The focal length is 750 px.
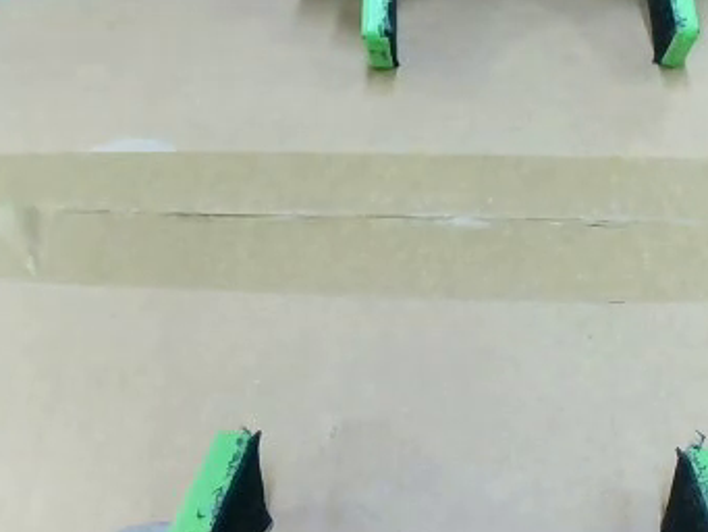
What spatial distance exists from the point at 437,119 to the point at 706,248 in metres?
0.087

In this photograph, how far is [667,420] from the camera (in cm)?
15.7

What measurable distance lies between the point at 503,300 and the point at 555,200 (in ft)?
0.113

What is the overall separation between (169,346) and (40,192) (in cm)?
7.9

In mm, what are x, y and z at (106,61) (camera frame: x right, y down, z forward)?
(-91, -74, 260)

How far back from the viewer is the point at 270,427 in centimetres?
17.1

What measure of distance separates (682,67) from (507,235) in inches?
3.54

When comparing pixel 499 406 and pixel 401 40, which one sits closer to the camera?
pixel 499 406

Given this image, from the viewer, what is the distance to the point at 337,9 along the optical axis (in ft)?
0.847

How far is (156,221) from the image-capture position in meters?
0.211

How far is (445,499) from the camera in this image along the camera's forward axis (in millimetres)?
155

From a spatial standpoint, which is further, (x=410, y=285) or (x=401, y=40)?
(x=401, y=40)

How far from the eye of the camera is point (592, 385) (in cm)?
16.5

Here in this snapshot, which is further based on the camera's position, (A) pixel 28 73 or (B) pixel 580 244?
(A) pixel 28 73

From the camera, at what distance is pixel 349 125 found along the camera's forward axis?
223mm

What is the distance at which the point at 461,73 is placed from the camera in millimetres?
230

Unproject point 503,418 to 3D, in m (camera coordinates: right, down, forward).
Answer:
(0.033, 0.034, 0.164)
